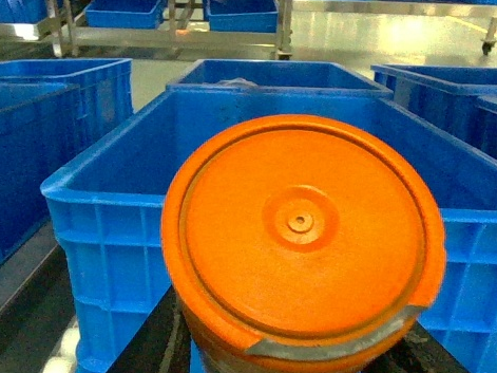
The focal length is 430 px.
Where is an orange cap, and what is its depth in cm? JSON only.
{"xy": [302, 232], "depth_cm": 6.4}
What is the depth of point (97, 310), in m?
0.279
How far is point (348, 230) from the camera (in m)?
0.064
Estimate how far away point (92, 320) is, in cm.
28.5
